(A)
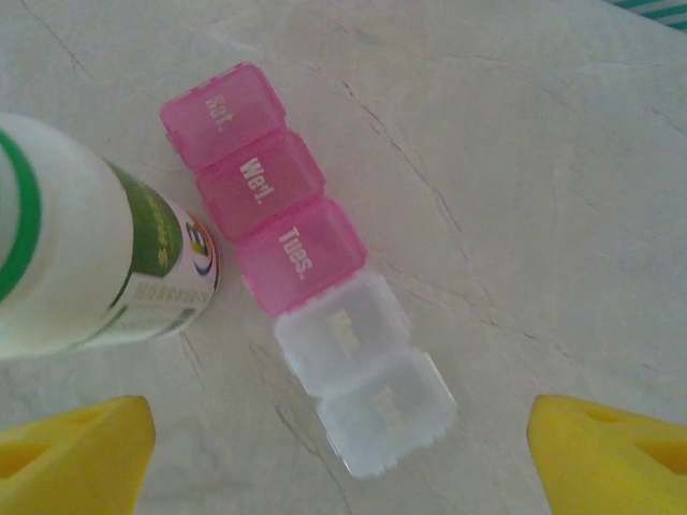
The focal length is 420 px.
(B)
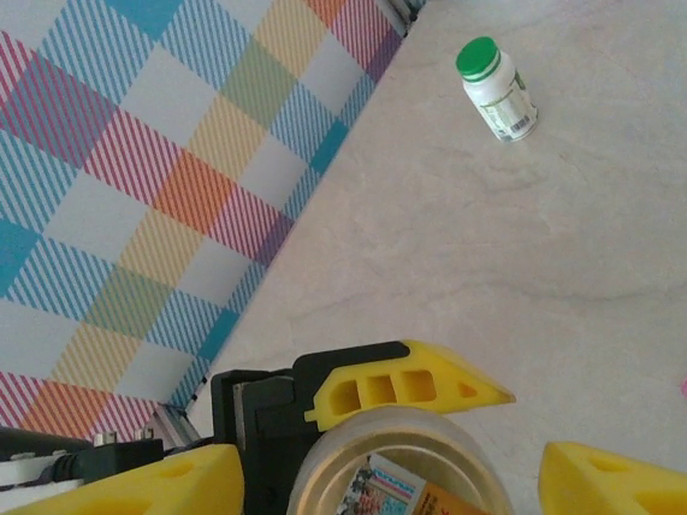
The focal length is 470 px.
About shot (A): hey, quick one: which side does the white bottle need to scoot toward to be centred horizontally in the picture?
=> right
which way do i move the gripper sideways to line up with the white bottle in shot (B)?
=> right
